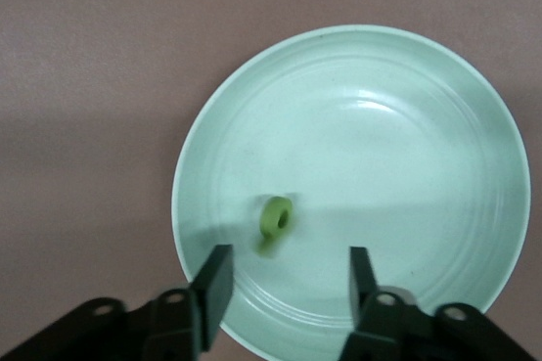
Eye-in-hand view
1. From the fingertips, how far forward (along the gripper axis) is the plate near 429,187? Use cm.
7 centimeters.
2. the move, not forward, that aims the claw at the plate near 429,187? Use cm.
Right 8 centimeters / up 2 centimeters.
